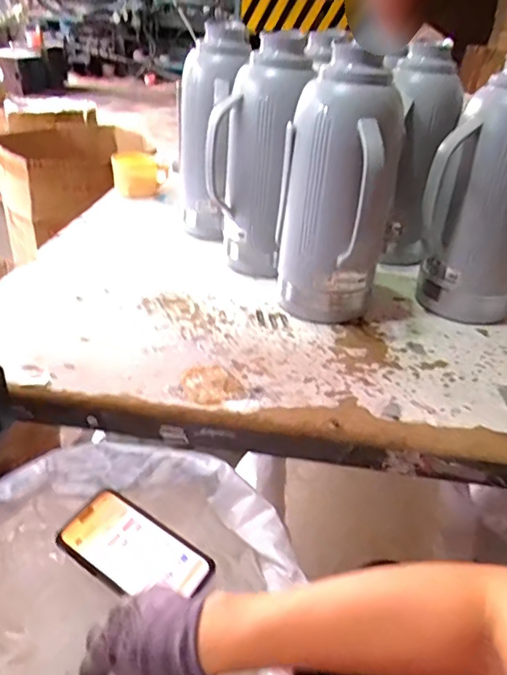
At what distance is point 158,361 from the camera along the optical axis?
706 millimetres

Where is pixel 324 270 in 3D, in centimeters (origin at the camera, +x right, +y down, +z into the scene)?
(10.5, -10.0, 77.3)

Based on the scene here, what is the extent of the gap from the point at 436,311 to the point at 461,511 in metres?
0.323

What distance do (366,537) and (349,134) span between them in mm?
638

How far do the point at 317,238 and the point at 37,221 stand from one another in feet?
5.046

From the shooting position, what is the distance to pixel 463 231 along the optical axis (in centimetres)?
82.7

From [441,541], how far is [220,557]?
1.385 ft

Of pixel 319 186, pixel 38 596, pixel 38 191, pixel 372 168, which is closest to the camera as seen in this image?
pixel 38 596

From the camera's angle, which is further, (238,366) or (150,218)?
(150,218)

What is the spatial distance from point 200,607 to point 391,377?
1.354 feet

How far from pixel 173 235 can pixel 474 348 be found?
0.632 m

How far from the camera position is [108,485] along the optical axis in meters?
0.625

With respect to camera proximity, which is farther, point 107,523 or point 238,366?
point 238,366

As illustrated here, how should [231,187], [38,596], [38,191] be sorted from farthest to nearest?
1. [38,191]
2. [231,187]
3. [38,596]

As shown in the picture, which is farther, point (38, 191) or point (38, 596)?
point (38, 191)

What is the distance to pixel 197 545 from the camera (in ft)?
1.974

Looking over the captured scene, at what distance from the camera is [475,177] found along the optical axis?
75.3 cm

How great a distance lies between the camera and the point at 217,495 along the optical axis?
2.005ft

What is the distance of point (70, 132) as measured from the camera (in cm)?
234.9

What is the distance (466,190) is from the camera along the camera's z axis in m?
0.777

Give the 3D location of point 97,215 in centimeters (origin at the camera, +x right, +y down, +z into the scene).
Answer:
(-34.7, -27.1, 116.1)

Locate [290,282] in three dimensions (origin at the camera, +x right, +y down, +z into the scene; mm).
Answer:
(58, -87, 822)

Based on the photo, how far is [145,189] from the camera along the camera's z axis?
126.1cm
